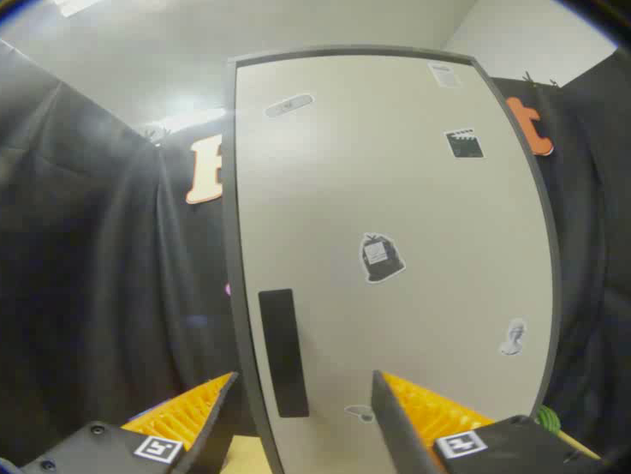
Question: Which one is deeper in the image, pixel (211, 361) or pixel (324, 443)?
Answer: pixel (211, 361)

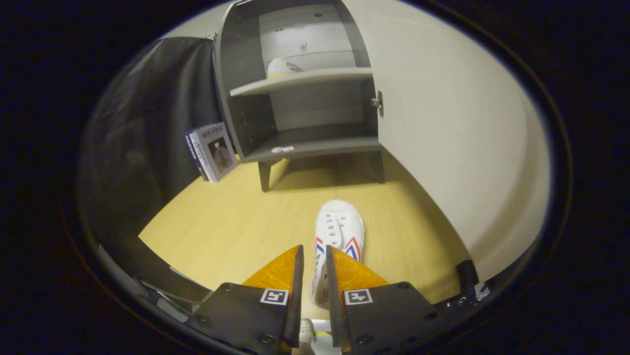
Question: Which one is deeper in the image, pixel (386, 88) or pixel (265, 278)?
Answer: pixel (386, 88)

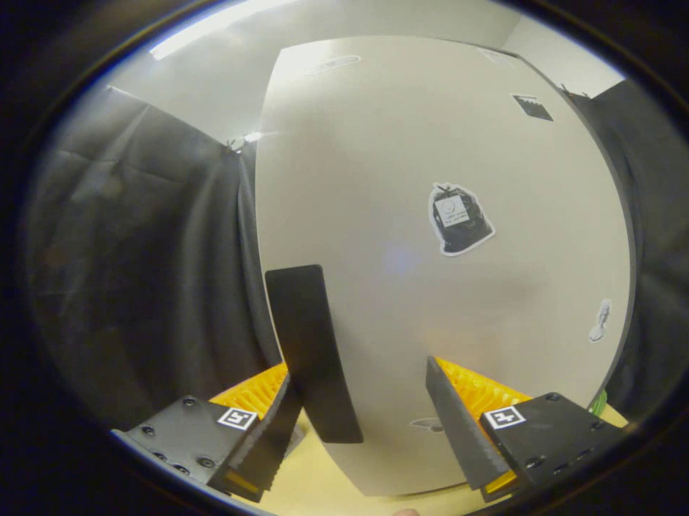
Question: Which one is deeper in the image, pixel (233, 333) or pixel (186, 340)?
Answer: pixel (233, 333)

